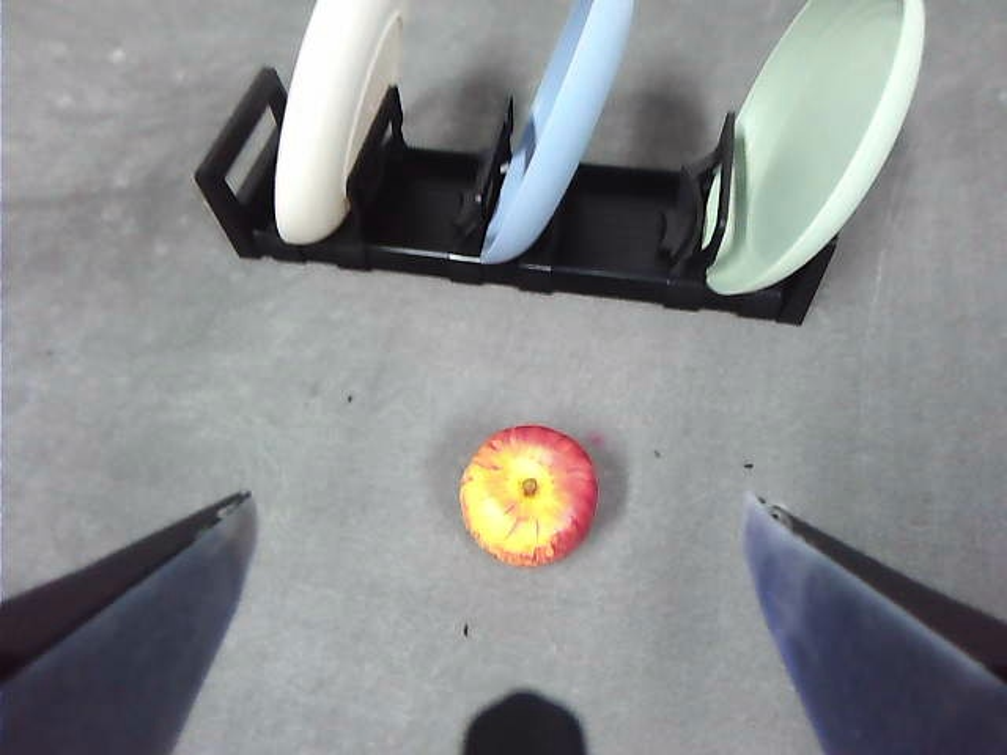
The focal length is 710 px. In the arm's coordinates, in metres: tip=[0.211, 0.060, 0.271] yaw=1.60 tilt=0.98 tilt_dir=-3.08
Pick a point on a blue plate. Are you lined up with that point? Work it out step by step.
Blue plate: at (559, 128)
Going straight down, the gripper lands at: (533, 736)
Error right in the image ≈ 0.016 m
Error up in the image ≈ 0.247 m
Image right, in the arm's axes = (cos(yaw), sin(yaw)) = (cos(1.60), sin(1.60)) = (-0.029, 1.000)
Image up, in the arm's axes = (-sin(yaw), cos(yaw)) = (-1.000, -0.029)
Move = error right * image right + error up * image up = 0.016 * (-0.029, 1.000) + 0.247 * (-1.000, -0.029) = (-0.247, 0.009) m
Target = tip + move = (0.211, 0.060) + (-0.247, 0.009) = (-0.036, 0.069) m
Length of the move = sqrt((-0.247)^2 + 0.009^2) = 0.247 m
Lined up (within 0.02 m)? 0.247 >= 0.02, so no
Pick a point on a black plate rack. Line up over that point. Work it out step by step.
Black plate rack: at (537, 279)
Going straight down, the gripper lands at: (533, 736)
Error right in the image ≈ 0.004 m
Error up in the image ≈ 0.277 m
Image right, in the arm's axes = (cos(yaw), sin(yaw)) = (cos(1.60), sin(1.60)) = (-0.029, 1.000)
Image up, in the arm's axes = (-sin(yaw), cos(yaw)) = (-1.000, -0.029)
Move = error right * image right + error up * image up = 0.004 * (-0.029, 1.000) + 0.277 * (-1.000, -0.029) = (-0.277, -0.004) m
Target = tip + move = (0.211, 0.060) + (-0.277, -0.004) = (-0.066, 0.056) m
Length of the move = sqrt((-0.277)^2 + (-0.004)^2) = 0.277 m
Already lined up (within 0.02 m)? 0.277 >= 0.02, so no
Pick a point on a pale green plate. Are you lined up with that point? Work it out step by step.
Pale green plate: at (818, 132)
Going straight down, the gripper lands at: (533, 736)
Error right in the image ≈ 0.173 m
Error up in the image ≈ 0.311 m
Image right, in the arm's axes = (cos(yaw), sin(yaw)) = (cos(1.60), sin(1.60)) = (-0.029, 1.000)
Image up, in the arm's axes = (-sin(yaw), cos(yaw)) = (-1.000, -0.029)
Move = error right * image right + error up * image up = 0.173 * (-0.029, 1.000) + 0.311 * (-1.000, -0.029) = (-0.316, 0.164) m
Target = tip + move = (0.211, 0.060) + (-0.316, 0.164) = (-0.105, 0.224) m
Length of the move = sqrt((-0.316)^2 + 0.164^2) = 0.356 m
Lined up (within 0.02 m)? 0.356 >= 0.02, so no
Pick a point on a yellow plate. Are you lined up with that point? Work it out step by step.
Yellow plate: at (334, 110)
Going straight down, the gripper lands at: (533, 736)
Error right in the image ≈ -0.105 m
Error up in the image ≈ 0.281 m
Image right, in the arm's axes = (cos(yaw), sin(yaw)) = (cos(1.60), sin(1.60)) = (-0.029, 1.000)
Image up, in the arm's axes = (-sin(yaw), cos(yaw)) = (-1.000, -0.029)
Move = error right * image right + error up * image up = -0.105 * (-0.029, 1.000) + 0.281 * (-1.000, -0.029) = (-0.278, -0.113) m
Target = tip + move = (0.211, 0.060) + (-0.278, -0.113) = (-0.067, -0.053) m
Length of the move = sqrt((-0.278)^2 + (-0.113)^2) = 0.300 m
Lined up (within 0.02 m)? 0.300 >= 0.02, so no
